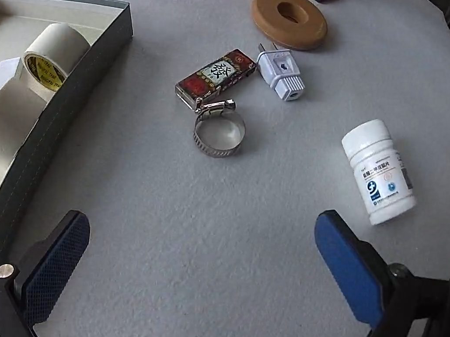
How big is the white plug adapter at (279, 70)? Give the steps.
Actual span ≈ 4.5 cm
Edges: (268, 50), (295, 99)
Span in pixels = sqrt((295 - 268)^2 + (99 - 50)^2) = 56 px
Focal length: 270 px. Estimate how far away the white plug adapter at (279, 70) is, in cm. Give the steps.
Depth = focal length * actual span / span in pixels = 270 * 4.5 / 56 = 21.7 cm
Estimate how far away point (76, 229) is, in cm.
9.6
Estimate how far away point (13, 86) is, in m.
0.126
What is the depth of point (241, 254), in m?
0.149
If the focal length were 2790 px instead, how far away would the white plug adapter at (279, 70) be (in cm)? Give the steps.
Depth = focal length * actual span / span in pixels = 2790 * 4.5 / 56 = 224.2 cm
